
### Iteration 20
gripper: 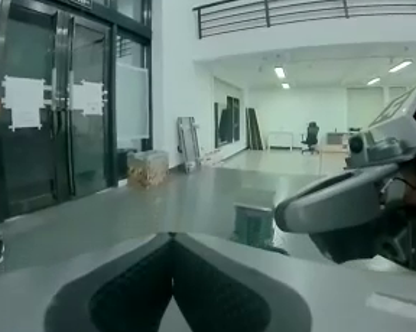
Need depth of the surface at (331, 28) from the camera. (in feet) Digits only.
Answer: 10.3
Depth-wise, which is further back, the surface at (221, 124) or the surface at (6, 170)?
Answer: surface at (221, 124)
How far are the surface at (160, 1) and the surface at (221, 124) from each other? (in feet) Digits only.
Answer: 11.9
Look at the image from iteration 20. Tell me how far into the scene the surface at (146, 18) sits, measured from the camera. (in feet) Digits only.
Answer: 10.6

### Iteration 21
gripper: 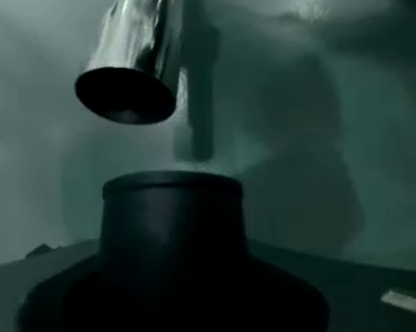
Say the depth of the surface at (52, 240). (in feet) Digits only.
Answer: 0.6

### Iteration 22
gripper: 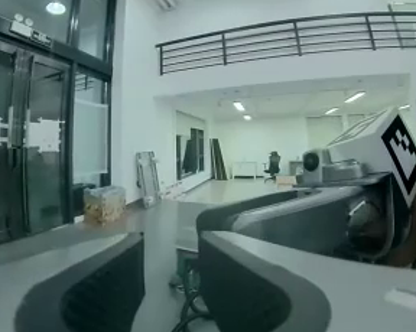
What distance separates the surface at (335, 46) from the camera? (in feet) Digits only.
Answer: 11.7
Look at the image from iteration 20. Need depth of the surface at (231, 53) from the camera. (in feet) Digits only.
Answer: 12.9
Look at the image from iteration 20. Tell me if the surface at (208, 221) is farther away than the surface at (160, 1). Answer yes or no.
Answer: no
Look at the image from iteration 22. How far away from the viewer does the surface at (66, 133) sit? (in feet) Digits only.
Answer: 8.8
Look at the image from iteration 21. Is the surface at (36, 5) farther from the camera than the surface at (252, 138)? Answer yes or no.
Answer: yes
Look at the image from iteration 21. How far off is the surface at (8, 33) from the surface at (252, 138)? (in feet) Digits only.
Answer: 1.3
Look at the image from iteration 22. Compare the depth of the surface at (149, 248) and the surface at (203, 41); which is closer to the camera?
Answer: surface at (149, 248)
